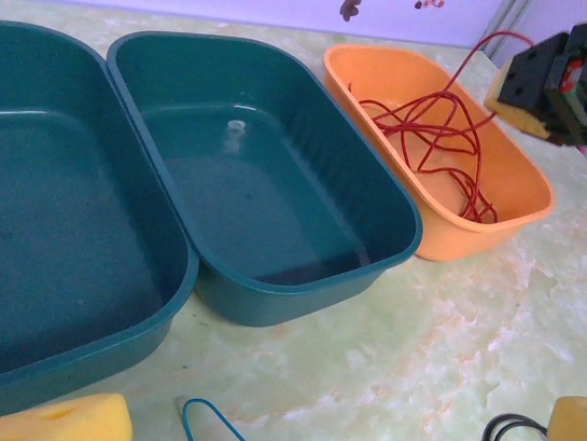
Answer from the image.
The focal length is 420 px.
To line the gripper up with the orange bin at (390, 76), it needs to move 2.1 inches to the right.
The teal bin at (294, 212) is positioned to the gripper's left.
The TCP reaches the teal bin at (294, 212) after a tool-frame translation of 1.5 inches to the left, 2.5 inches down and 9.9 inches forward.
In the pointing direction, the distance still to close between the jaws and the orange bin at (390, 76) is 17.5 inches.
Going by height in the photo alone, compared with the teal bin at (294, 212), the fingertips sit lower.
